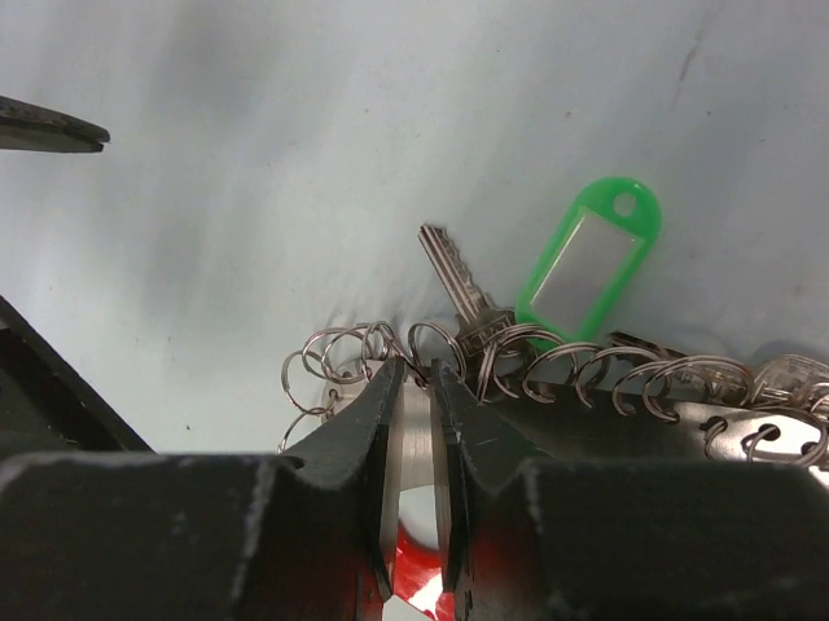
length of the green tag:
0.04 m
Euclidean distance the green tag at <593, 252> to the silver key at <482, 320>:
0.04 m
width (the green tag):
0.02 m
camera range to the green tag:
0.13 m
